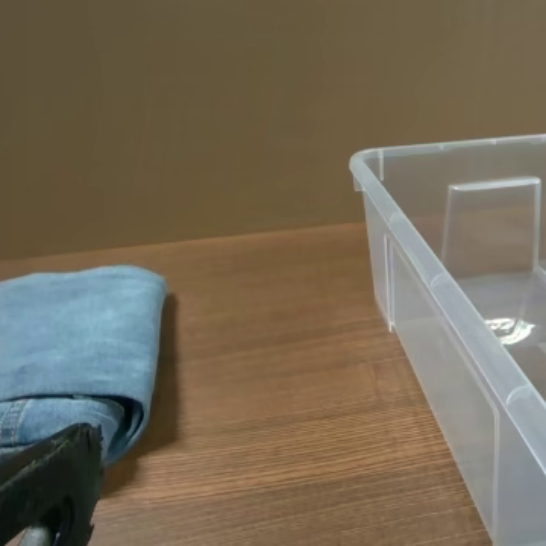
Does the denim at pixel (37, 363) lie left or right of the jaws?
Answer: left
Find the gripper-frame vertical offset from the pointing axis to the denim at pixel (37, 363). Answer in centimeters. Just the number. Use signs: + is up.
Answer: -12.9
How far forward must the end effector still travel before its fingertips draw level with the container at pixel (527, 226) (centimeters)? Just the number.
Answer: 37.6
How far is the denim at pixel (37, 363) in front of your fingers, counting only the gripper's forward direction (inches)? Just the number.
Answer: 7.9
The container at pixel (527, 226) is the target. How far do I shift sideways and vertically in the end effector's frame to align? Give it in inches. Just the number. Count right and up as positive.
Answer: 6.9, -3.7
